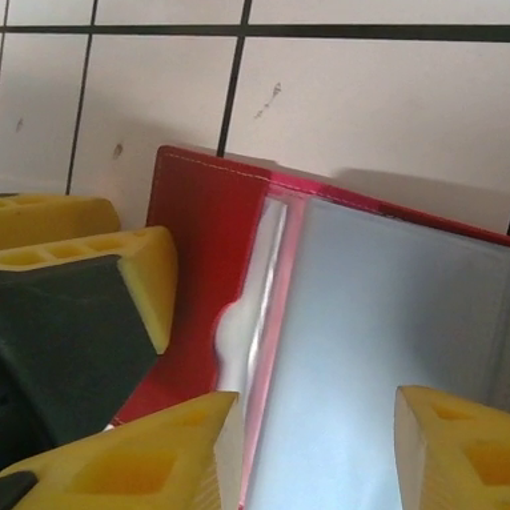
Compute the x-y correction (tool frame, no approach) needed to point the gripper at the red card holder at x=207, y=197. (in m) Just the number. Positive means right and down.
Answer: -0.034, -0.003
